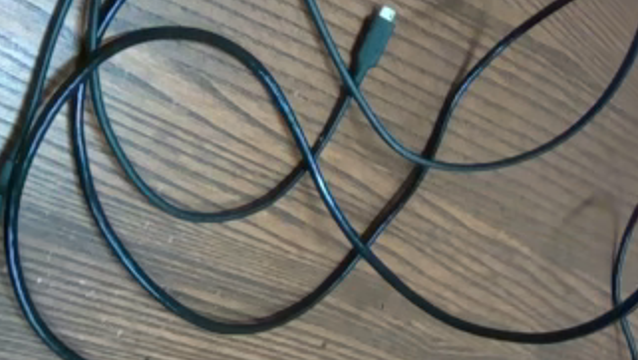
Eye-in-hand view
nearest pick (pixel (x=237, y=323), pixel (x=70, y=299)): pixel (x=70, y=299)
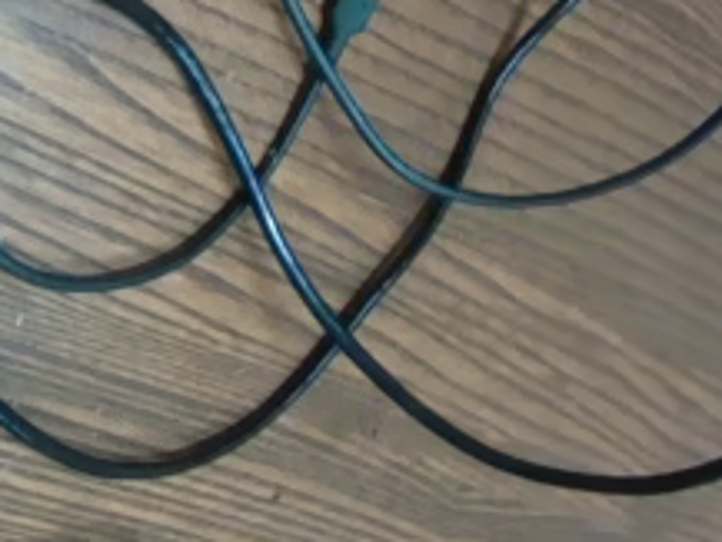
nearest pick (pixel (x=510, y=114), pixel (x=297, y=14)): pixel (x=297, y=14)
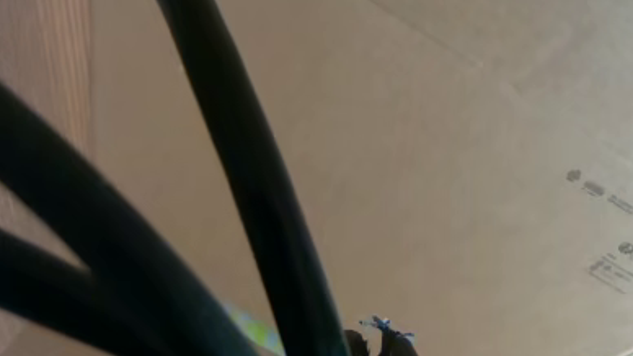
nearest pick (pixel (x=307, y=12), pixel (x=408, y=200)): pixel (x=307, y=12)
